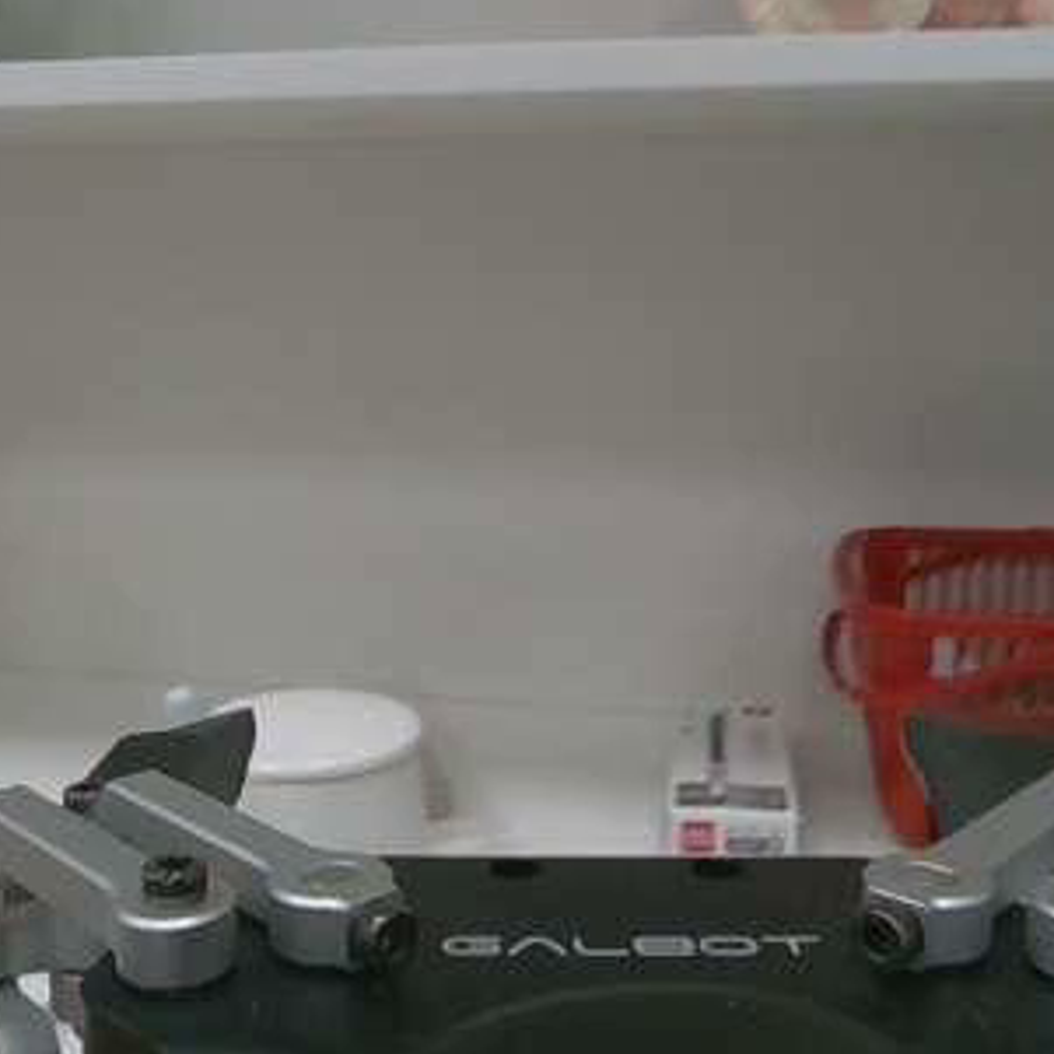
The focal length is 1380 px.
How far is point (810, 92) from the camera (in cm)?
52.3
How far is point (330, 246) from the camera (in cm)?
79.4
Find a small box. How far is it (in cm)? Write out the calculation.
Location: (730, 796)
Edge pixels: (670, 782), (793, 782)
Size in pixels = 793 - 670 = 123 px
Actual size ≈ 5.6 cm
Distance from the camera = focal length × actual size / size in pixels = 1380 × 5.6 / 123 = 62.8 cm
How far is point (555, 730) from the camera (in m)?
0.765
